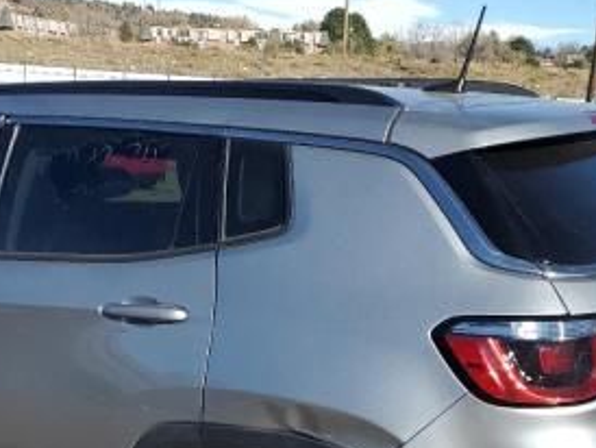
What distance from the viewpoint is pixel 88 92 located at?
3.66 meters

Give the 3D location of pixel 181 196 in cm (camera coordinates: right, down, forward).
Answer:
(-34, -8, 326)

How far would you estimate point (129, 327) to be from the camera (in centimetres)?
316

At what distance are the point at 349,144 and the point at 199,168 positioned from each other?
18.2 inches

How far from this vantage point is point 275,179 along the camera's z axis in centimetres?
314

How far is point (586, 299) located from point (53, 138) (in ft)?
5.77

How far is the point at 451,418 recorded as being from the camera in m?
2.72

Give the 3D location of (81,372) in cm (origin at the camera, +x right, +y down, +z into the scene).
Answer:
(-63, 43, 322)

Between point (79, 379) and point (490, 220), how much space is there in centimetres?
125

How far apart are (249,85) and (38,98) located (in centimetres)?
78

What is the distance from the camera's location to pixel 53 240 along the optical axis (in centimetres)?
346

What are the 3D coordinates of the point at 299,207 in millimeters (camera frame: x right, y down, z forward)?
(1, -43, 3062)

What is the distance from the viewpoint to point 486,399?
2.70 meters

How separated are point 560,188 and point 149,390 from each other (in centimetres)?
124

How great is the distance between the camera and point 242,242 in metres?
3.09

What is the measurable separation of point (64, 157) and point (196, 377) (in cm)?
97

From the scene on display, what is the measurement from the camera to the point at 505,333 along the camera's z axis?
271 centimetres

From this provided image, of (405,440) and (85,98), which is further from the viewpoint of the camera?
(85,98)

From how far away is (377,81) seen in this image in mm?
3781
